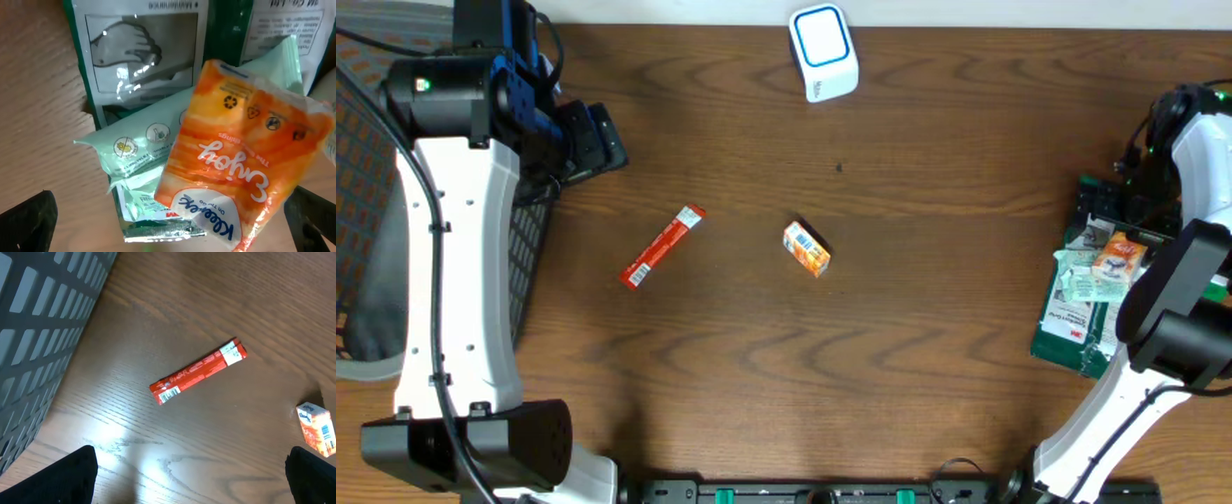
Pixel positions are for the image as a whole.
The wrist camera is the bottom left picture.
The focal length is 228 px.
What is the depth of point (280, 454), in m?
0.403
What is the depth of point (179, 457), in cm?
38.4
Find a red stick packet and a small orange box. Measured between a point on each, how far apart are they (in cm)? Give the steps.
Red stick packet: pixel (197, 372), depth ≈ 35.0 cm
Small orange box: pixel (317, 429), depth ≈ 34.5 cm
Offset in the image plane ≈ 20.3 cm
Depth offset = 35.0 − 34.5 = 0.5 cm
Straight-line distance = √(offset in the image plane² + depth offset²) = √(20.3² + 0.5²) = 20.3 cm
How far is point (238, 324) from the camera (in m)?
0.353
